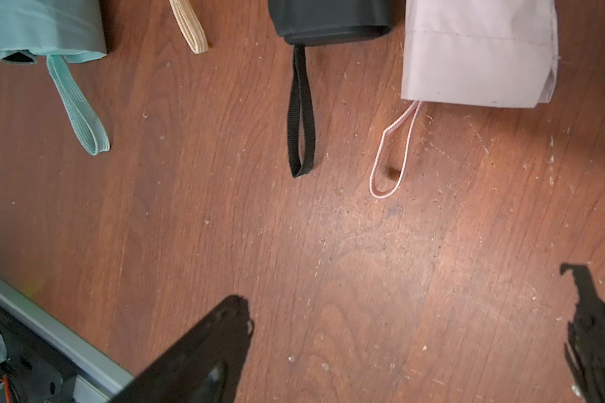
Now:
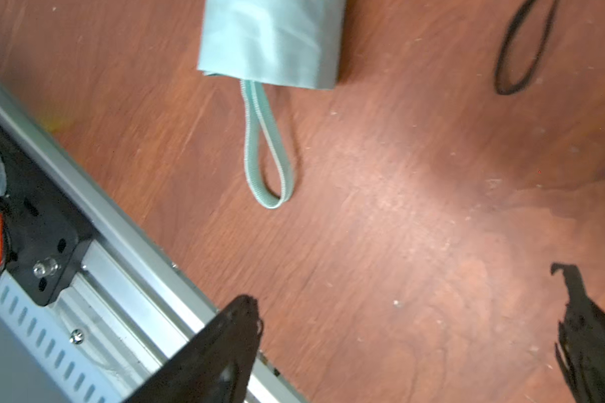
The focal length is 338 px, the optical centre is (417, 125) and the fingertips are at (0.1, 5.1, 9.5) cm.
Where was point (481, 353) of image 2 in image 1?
[359, 382]
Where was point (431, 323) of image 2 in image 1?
[318, 367]
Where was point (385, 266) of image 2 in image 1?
[274, 330]
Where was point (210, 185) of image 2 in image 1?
[143, 305]
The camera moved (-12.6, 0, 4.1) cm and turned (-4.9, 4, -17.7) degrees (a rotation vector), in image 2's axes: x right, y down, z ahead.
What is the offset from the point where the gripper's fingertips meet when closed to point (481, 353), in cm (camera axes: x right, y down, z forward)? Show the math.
Same point in image 1: (359, 382)
Lens distortion: small
Without the rotation = (359, 382) rotated by (4.9, -4, 17.7) degrees = (270, 313)
Disparity in x = 270 - 481 = -211 px
Pixels from centre = 270 - 417 = -147 px
Depth = (focal length * move right - pixels from centre * move ahead) / disparity = (338 * (-12.6) - (-147) * 4.1) / (-211) = (-4258.8 - (-602.7)) / (-211) = -3656.1 / (-211) = 17.3 cm
Right of the camera: about 3.3 cm
Down from the camera: about 10.9 cm
Offset = (right, down, depth) - fingertips = (3.3, 10.9, 17.3) - (0.1, 5.1, 9.5) = (3.2, 5.8, 7.8) cm
Between the fingers? no
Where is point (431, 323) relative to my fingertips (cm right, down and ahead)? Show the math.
Same point in image 1: (318, 367)
Lens distortion: small
Without the rotation = (318, 367) rotated by (4.9, -4, 17.7) degrees = (234, 289)
Disparity in x = 234 - 431 = -197 px
Pixels from centre = 234 - 417 = -183 px
Depth = (focal length * move right - pixels from centre * move ahead) / disparity = (338 * (-12.6) - (-183) * 4.1) / (-197) = (-4258.8 - (-750.3)) / (-197) = -3508.5 / (-197) = 17.8 cm
Right of the camera: about 0.8 cm
Down from the camera: about 9.7 cm
Offset = (right, down, depth) - fingertips = (0.8, 9.7, 17.8) - (0.1, 5.1, 9.5) = (0.7, 4.6, 8.3) cm
Between the fingers? no
